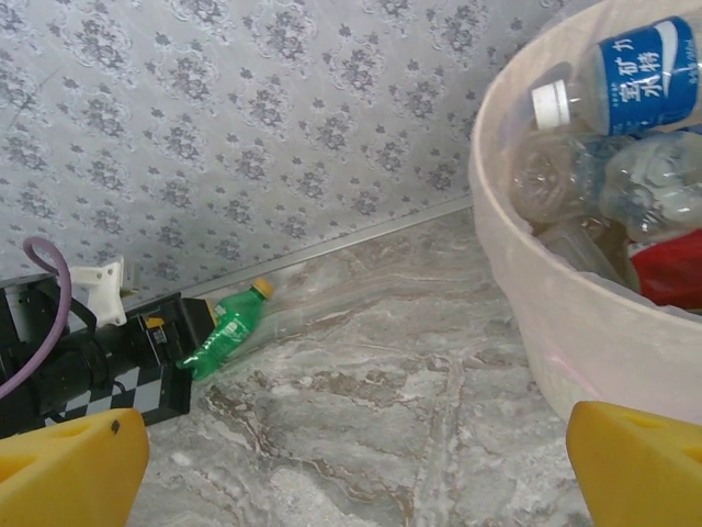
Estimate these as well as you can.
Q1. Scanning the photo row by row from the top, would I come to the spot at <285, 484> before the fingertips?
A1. No.

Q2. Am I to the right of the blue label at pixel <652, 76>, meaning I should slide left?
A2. No.

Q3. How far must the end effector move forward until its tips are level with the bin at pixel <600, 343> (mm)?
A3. 87mm more.

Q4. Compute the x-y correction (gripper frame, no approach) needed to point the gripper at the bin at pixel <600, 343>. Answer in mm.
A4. It's 110mm right and 41mm down.

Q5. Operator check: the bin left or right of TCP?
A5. Right for the bin.

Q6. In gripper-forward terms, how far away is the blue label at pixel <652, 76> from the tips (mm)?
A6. 208mm or so.

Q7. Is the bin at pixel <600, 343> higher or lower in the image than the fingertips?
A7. The bin at pixel <600, 343> is higher in the image.

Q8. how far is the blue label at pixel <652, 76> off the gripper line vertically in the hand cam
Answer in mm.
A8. About 65mm up.

